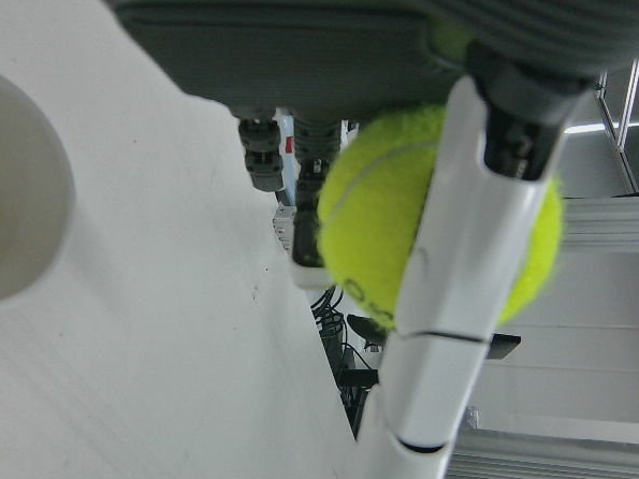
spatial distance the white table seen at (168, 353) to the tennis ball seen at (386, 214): 0.390 meters
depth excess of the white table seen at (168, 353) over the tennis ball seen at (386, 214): 0.341 meters
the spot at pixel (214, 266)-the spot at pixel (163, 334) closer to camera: The spot at pixel (163, 334)
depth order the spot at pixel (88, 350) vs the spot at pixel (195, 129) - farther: The spot at pixel (195, 129)
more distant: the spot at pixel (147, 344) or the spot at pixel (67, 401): The spot at pixel (147, 344)
